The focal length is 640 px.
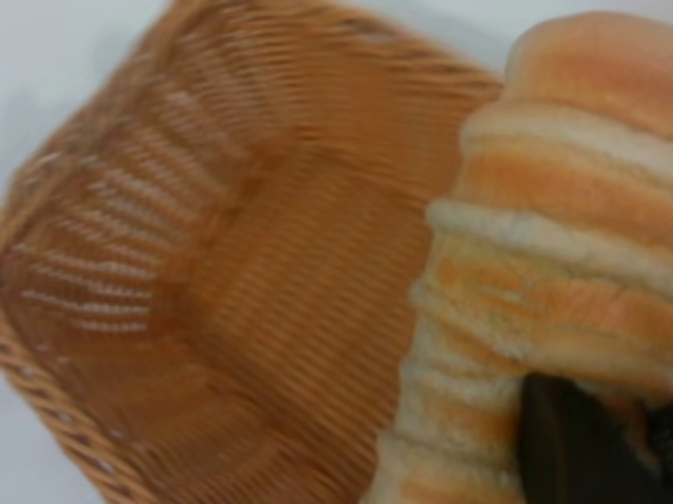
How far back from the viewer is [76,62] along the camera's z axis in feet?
1.32

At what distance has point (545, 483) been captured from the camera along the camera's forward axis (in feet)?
0.29

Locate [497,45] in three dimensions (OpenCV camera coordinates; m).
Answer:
(0.085, -0.108, 0.326)

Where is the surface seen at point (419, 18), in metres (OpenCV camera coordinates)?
(0.047, -0.128, 0.344)

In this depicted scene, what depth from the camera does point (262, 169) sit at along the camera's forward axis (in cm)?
33.6

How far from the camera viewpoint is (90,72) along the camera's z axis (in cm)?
39.7

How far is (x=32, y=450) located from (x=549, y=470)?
312 millimetres

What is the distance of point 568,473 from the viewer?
8.9 centimetres

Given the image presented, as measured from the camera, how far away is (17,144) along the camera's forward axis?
1.302ft

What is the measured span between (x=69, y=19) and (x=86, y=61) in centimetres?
3.8

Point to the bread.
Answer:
(547, 306)

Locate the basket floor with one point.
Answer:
(242, 306)

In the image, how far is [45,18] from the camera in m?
0.42

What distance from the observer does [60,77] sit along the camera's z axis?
40.3 centimetres
